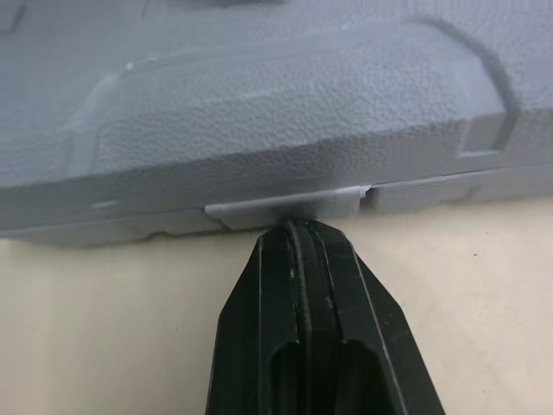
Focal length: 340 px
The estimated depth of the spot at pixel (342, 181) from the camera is 7cm.
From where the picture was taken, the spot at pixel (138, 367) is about 9cm away.
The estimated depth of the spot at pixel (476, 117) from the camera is 6cm.
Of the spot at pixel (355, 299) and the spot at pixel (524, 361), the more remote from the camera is the spot at pixel (524, 361).
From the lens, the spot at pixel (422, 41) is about 6cm away.
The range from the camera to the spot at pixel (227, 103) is 6cm.
